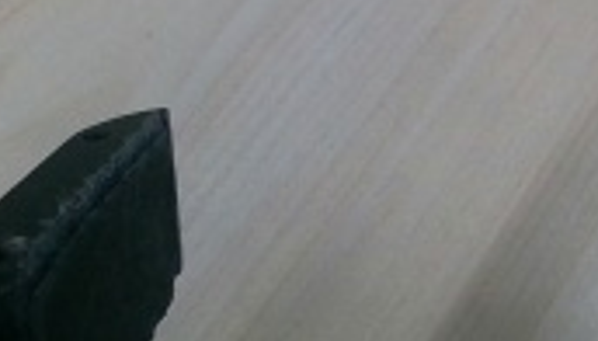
(1) Tell me if the spot at (213, 241) is nearer to the camera than 9 centimetres. Answer yes or no.
Solution: No.
(2) Determine the distance from the spot at (213, 241) to the spot at (526, 8).
Solution: ~8.0 centimetres.
(3) Report the depth value at the spot at (102, 19).
Solution: ~15.7 centimetres.
